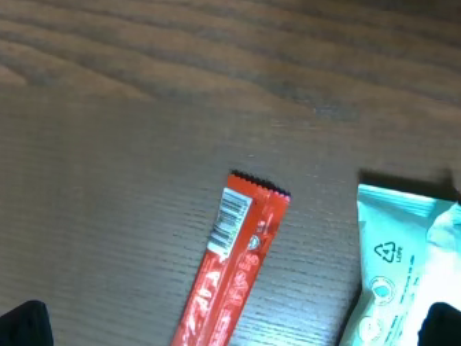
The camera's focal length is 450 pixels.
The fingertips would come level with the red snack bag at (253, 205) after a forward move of one hundred twenty-five millimetres.
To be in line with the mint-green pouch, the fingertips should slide ninety-eight millimetres right.
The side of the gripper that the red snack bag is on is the right.
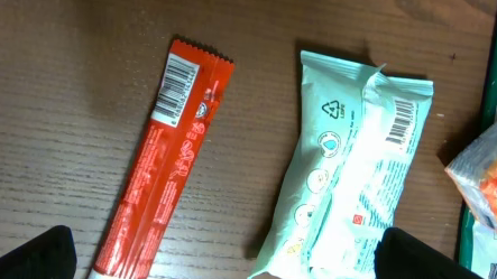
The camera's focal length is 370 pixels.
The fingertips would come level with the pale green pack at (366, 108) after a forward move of ninety-six millimetres.
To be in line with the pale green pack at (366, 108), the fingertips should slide seventy-three millimetres right.
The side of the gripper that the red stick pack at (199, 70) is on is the left.
